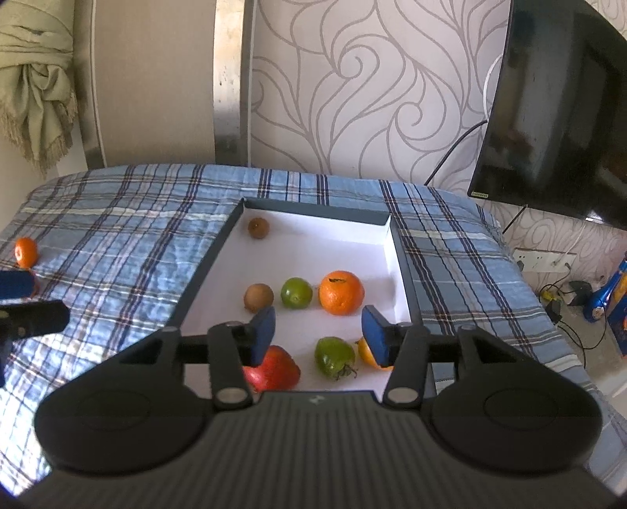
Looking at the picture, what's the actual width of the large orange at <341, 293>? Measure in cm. Probably around 3.8 cm.
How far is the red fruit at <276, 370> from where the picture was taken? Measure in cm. Depth: 16.2 cm.
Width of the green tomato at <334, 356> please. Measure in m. I'd say 0.028 m.
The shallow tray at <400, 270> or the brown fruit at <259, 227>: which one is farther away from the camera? I'd go with the brown fruit.
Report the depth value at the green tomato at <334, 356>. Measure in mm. It's 181 mm away.
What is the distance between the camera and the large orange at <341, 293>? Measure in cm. It's about 22.7 cm away.
